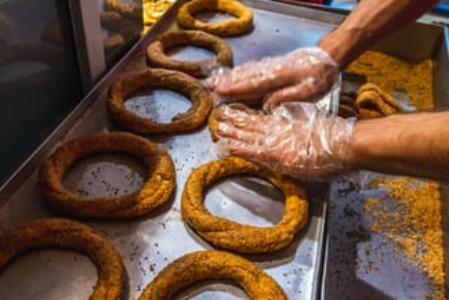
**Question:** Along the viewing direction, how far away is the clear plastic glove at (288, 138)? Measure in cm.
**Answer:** 73 centimetres from the camera.

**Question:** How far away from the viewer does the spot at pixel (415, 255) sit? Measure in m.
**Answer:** The depth is 0.81 metres.

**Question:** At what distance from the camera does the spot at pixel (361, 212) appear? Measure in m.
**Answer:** I'd estimate 0.86 metres.

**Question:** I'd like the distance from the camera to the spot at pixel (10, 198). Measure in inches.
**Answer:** Estimated at 27 inches.

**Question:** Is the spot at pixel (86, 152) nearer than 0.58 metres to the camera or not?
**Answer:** Nope

